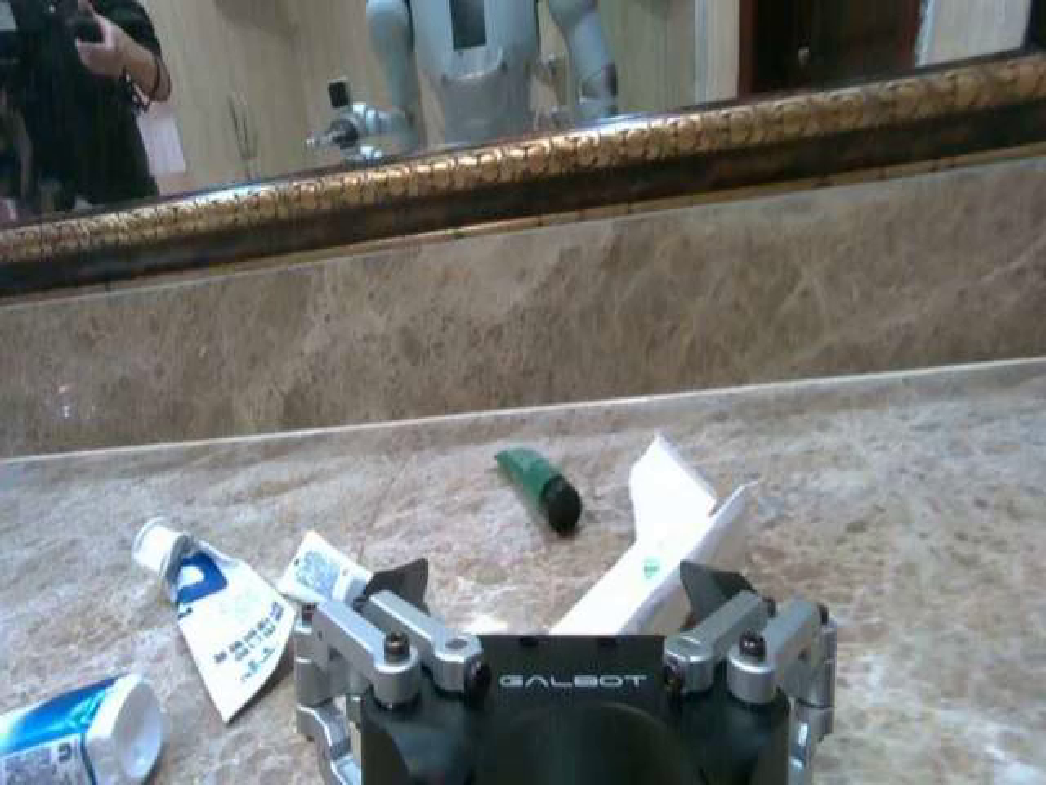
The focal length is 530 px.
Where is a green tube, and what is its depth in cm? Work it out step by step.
Location: (540, 486)
Edges: (526, 500), (560, 471)
Apparent size = sqrt((560 - 526)^2 + (500 - 471)^2) = 45 px
Actual size: about 2.9 cm
Distance from the camera = focal length * actual size / apparent size = 530 * 2.9 / 45 = 34.2 cm
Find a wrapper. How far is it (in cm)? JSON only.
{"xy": [670, 525], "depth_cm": 29.6}
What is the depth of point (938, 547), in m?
0.292
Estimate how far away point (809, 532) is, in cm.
31.5
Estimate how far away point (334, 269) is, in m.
0.479
